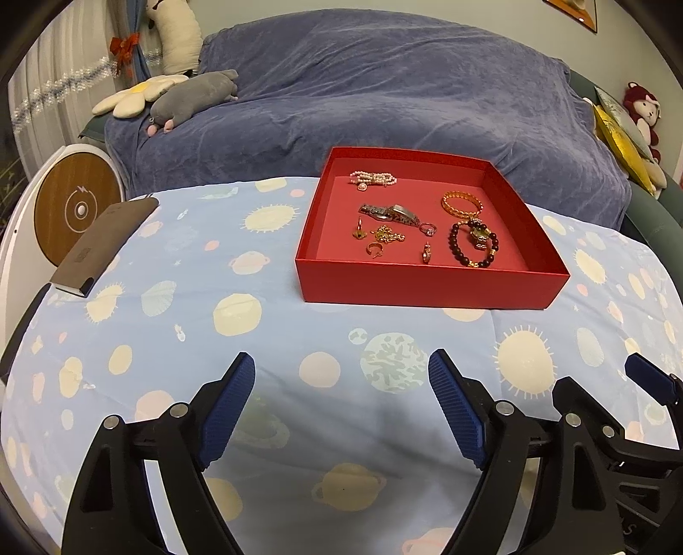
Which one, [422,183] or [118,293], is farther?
[422,183]

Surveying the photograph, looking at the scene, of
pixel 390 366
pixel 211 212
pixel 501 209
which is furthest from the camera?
pixel 211 212

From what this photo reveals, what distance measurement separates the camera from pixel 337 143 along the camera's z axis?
0.698m

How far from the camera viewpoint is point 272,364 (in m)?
0.188

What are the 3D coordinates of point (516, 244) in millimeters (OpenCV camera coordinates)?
(211, -52, 270)

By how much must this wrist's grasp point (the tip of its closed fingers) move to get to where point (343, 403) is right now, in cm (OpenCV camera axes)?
(0.1, 4.5, 3.9)

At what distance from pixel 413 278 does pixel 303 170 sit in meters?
0.689

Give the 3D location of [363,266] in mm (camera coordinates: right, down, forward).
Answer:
(15, -15, 188)

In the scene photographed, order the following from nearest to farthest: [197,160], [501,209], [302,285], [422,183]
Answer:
[302,285] → [501,209] → [422,183] → [197,160]

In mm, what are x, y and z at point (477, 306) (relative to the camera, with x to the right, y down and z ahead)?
(120, 17, 215)

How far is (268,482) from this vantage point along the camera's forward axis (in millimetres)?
131

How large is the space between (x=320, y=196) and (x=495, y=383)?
0.249 metres

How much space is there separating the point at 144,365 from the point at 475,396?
0.817 ft

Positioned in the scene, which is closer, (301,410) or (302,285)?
(301,410)

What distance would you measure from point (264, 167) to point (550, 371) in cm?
86.4

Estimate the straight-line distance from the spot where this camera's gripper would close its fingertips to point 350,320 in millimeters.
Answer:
84

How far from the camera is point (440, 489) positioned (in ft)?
0.409

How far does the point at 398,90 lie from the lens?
2.715 ft

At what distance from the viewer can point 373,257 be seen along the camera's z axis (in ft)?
0.852

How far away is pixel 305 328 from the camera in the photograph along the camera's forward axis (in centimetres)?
20.9

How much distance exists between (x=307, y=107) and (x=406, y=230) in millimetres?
726

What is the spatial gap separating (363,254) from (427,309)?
87 millimetres

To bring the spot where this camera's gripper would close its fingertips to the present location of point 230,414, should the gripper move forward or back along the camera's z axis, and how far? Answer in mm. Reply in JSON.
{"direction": "back", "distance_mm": 52}

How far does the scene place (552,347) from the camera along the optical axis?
185 mm

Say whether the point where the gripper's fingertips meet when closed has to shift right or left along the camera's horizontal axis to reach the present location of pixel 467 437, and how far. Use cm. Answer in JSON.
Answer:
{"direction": "right", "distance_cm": 3.8}

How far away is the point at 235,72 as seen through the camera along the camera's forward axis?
34.17 inches
